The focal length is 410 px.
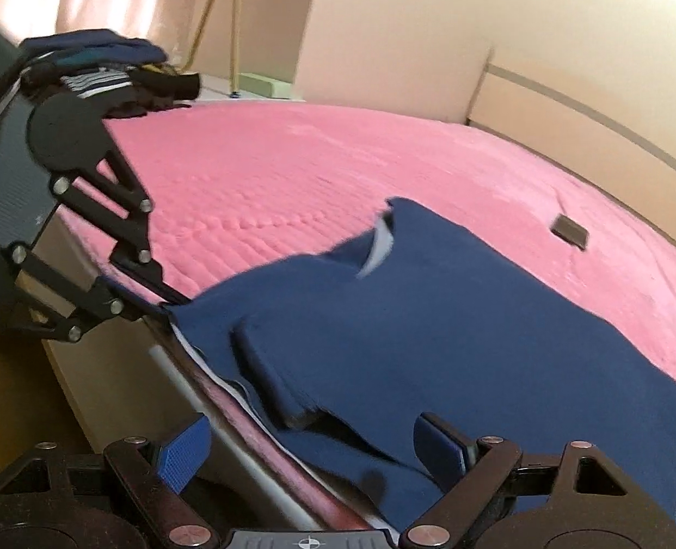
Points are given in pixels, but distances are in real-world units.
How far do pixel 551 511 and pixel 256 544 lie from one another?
5.0cm

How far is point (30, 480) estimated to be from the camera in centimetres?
6.3

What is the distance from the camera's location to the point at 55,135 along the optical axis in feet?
0.45

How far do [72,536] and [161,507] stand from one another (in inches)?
0.71

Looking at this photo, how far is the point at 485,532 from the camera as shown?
5.3cm

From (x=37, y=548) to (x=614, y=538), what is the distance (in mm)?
90

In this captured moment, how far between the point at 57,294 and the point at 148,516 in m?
0.15

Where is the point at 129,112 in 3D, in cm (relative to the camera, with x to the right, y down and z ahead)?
(-37.5, -30.8, 64.3)

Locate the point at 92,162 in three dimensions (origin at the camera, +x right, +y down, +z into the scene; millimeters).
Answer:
(-109, -53, 157)

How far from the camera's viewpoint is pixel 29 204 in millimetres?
134

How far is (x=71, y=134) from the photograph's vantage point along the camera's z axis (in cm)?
14.5

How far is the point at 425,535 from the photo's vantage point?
5.4 centimetres

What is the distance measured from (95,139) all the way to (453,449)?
188 mm

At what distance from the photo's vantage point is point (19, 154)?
12.4 cm

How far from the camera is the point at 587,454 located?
0.257ft

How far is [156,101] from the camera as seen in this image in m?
0.72

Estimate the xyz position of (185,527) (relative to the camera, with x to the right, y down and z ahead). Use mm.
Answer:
(-24, 40, 53)
